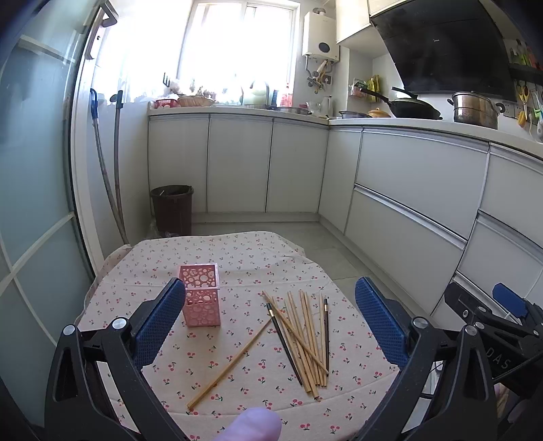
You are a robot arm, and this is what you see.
the spot at pixel x=271, y=191 distance to camera - 1.41 m
range to the spot at pixel x=215, y=203 - 1.35 m
depth offset the spot at pixel x=290, y=149 relative to the spot at pixel x=285, y=281 - 0.82 m
viewer distance to the spot at pixel x=428, y=276 - 0.61 m
